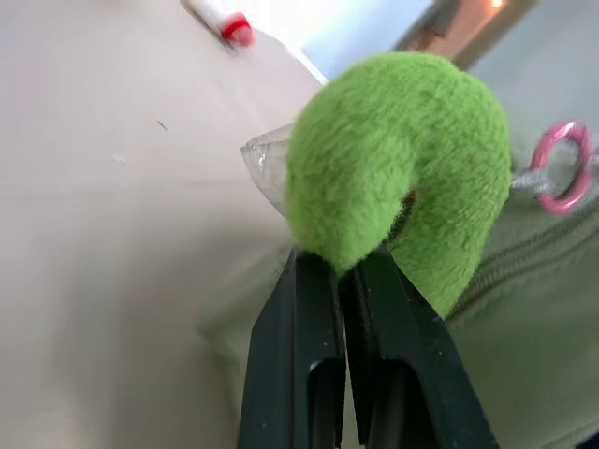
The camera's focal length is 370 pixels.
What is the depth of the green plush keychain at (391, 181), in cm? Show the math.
Real size: about 4.7 cm
Edge pixels: (355, 264), (445, 60)
Size in the image = sqrt((445 - 355)^2 + (264 - 60)^2) = 223 px
Depth = focal length * real size / size in the image = 370 * 4.7 / 223 = 7.8 cm
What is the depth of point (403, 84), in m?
0.071
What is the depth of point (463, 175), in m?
0.080
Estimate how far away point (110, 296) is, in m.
0.159
